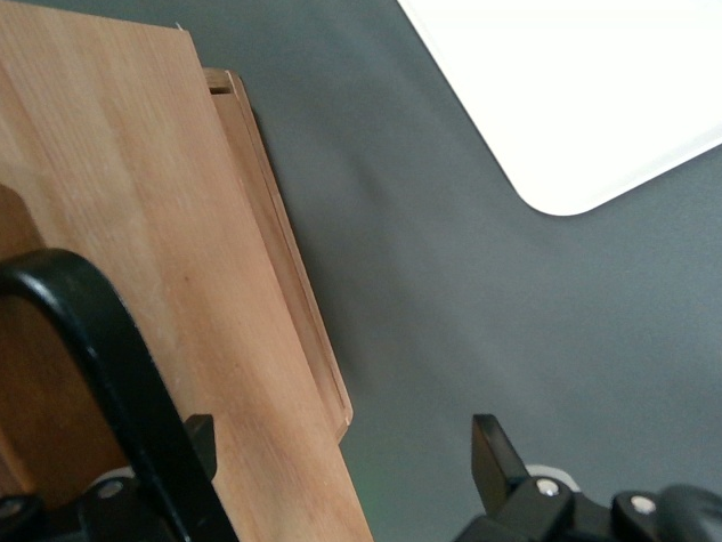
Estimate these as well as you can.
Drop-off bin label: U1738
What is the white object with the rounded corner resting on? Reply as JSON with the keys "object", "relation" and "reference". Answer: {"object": "white object with a rounded corner", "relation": "on", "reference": "grey surface"}
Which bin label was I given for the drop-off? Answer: The drop-off bin label is U1738.
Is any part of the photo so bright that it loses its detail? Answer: Yes, the white object at the top right is so bright that almost no detail shows on it.
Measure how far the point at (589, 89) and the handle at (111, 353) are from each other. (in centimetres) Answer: 29.4
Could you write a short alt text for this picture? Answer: A robot gripper's view of a wooden piece with a black handle and a white rounded-corner object on a grey surface.
